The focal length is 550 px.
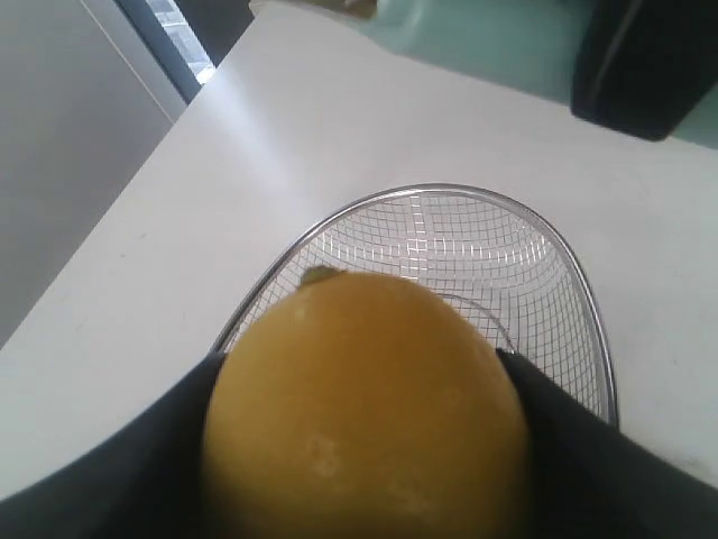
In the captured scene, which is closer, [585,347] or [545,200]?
[585,347]

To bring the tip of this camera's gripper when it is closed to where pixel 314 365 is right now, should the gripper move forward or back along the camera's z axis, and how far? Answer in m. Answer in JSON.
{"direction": "back", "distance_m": 0.036}

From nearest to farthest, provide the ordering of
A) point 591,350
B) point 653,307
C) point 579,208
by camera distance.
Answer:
point 591,350
point 653,307
point 579,208

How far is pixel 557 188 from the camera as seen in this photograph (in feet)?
1.223

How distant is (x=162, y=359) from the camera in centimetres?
40.5

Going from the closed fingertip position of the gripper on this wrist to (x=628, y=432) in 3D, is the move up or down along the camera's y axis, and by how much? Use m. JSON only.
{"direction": "down", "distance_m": 0.056}

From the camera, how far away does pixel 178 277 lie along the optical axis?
45.9 cm

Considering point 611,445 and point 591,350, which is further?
point 591,350

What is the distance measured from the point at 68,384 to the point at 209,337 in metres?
0.121

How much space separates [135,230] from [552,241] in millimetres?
401

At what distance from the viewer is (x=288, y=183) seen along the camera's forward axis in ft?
1.600

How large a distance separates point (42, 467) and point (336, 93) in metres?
0.402

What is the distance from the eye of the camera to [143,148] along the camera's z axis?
1.113m

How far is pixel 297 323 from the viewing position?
91 mm

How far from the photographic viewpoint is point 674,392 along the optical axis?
0.867ft

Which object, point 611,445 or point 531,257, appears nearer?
point 611,445

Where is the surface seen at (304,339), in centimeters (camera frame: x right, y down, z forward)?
(-0.8, 1.5, 8.7)

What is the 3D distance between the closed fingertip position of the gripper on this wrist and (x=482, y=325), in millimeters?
216

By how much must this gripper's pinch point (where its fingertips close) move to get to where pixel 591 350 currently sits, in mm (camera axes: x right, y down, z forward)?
(101, 14, 123)

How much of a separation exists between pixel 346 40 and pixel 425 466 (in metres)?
0.605

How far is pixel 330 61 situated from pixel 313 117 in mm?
99

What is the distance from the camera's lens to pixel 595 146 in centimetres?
38.4

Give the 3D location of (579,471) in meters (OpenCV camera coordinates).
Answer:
(0.030, 0.031, 0.075)

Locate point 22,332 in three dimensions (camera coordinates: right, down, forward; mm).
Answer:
(-294, 78, 490)

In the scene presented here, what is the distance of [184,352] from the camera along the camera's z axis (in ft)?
1.317

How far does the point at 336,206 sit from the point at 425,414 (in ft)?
1.217

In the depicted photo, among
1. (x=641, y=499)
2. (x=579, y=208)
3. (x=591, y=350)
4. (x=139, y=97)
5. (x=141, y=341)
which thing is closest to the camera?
(x=641, y=499)
